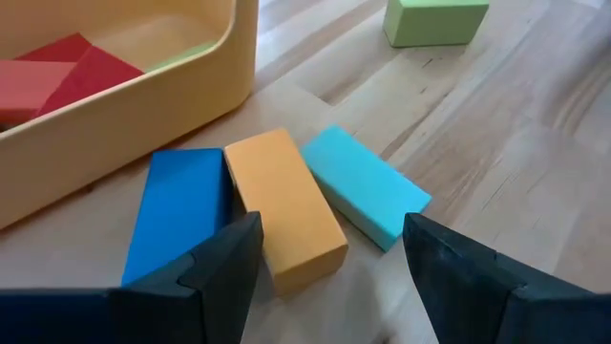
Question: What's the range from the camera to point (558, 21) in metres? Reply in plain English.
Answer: Roughly 0.245 meters from the viewpoint.

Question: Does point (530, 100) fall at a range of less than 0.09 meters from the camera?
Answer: no

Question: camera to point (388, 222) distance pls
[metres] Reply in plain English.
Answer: Around 0.129 meters.

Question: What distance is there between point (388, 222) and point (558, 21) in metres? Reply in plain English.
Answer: The distance is about 0.248 meters.

